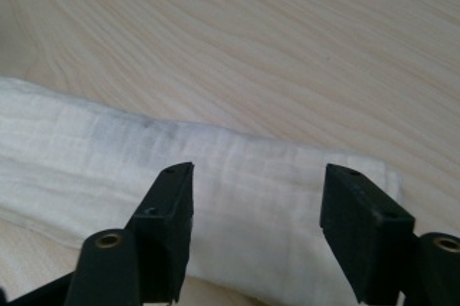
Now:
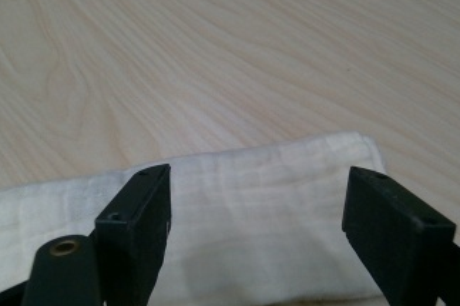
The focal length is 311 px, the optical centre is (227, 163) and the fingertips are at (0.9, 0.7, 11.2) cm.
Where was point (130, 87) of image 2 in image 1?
[110, 81]
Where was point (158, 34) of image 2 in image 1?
[138, 28]
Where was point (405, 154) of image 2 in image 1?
[384, 140]
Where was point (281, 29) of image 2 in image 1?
[261, 20]
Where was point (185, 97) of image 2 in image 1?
[165, 89]
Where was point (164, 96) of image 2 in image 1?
[144, 89]
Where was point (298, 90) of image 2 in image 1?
[277, 80]
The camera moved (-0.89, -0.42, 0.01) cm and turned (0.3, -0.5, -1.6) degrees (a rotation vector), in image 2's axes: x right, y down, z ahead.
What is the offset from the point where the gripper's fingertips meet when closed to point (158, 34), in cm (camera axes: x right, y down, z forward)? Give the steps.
Same point in image 1: (138, 28)
Lens distortion: small
Corrected for the turn = (138, 28) rotated by (-0.3, 0.5, 1.6) degrees = (145, 28)
Shift in x = 145 − 158 = -13 px
Pixels from centre = 145 − 227 = -82 px
Depth = (focal length × move right − pixels from centre × move ahead) ÷ shift = (311 × (-0.89) − (-82) × 0.01) ÷ (-13) = (-276.79 − (-0.82)) ÷ (-13) = -275.97 ÷ (-13) = 21.2 cm
Right of the camera = (x − centre x) × depth ÷ focal length = (158 − 227) × 21.2 ÷ 311 = -4.7 cm
Down from the camera = (y − centre y) × depth ÷ focal length = (34 − 163) × 21.2 ÷ 311 = -8.8 cm
Offset = (right, down, depth) − fingertips = (-4.7, -8.8, 21.2) − (0.9, 0.7, 11.2) = (-5.6, -9.5, 10.0) cm
Between the fingers? no
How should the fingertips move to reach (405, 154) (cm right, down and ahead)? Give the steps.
Same point in image 1: (384, 140)
Lens distortion: small
Corrected for the turn = (384, 140) rotated by (-0.3, 0.5, 1.6) degrees = (388, 146)
Shift in x = 388 − 405 = -17 px
Pixels from centre = 388 − 227 = 161 px
Depth = (focal length × move right − pixels from centre × move ahead) ÷ shift = (311 × (-0.89) − 161 × 0.01) ÷ (-17) = (-276.79 − 1.61) ÷ (-17) = -278.4 ÷ (-17) = 16.4 cm
Right of the camera = (x − centre x) × depth ÷ focal length = (405 − 227) × 16.4 ÷ 311 = 9.4 cm
Down from the camera = (y − centre y) × depth ÷ focal length = (154 − 163) × 16.4 ÷ 311 = -0.5 cm
Offset = (right, down, depth) − fingertips = (9.4, -0.5, 16.4) − (0.9, 0.7, 11.2) = (8.5, -1.2, 5.2) cm
Between the fingers? no
